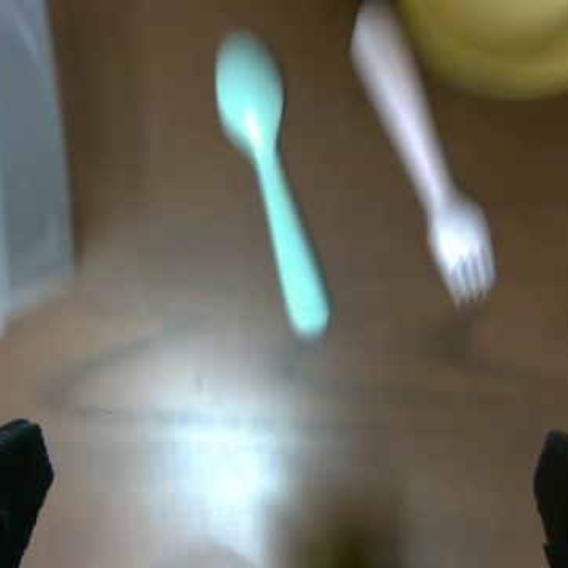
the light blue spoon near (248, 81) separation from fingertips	22.1 centimetres
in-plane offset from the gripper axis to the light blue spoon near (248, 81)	left 2.0 centimetres, then up 5.6 centimetres
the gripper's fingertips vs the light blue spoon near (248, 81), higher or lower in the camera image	lower
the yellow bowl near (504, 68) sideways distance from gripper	right 10.8 centimetres
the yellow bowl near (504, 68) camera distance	25.3 centimetres
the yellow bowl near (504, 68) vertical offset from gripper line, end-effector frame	up 6.3 centimetres
